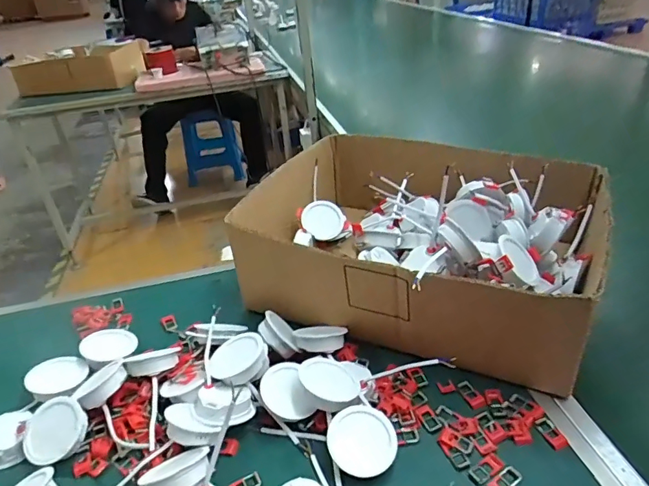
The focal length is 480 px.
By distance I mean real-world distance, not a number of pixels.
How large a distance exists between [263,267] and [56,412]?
299mm

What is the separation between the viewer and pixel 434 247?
2.060ft

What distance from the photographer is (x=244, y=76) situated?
1.989 meters

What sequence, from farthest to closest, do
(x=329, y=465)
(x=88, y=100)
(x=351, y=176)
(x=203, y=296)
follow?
(x=88, y=100) → (x=351, y=176) → (x=203, y=296) → (x=329, y=465)

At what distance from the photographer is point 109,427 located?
1.834ft

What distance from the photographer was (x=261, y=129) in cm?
254.9

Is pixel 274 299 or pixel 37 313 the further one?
pixel 37 313

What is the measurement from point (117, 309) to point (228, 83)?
1.452 m

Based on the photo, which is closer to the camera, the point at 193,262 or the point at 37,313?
the point at 37,313

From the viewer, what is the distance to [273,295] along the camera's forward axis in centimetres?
68.4

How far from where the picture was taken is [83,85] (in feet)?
6.733

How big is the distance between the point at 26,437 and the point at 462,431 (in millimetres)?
499

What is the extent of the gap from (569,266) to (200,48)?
182.0 centimetres

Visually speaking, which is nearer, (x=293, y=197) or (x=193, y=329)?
(x=193, y=329)

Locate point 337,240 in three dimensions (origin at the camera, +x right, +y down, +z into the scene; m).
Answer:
(0.022, -0.005, 0.830)

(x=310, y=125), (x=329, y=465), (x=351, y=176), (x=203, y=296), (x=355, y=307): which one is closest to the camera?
(x=329, y=465)

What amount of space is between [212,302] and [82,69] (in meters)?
1.732

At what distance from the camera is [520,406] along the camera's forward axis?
55.5cm

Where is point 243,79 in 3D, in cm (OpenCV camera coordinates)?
(-33.8, -68.5, 198.9)

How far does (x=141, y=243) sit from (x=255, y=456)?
1926mm

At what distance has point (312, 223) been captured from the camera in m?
0.821

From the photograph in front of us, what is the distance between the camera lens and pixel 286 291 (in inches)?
26.32

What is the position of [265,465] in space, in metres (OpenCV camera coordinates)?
(-0.065, 0.244, 0.522)
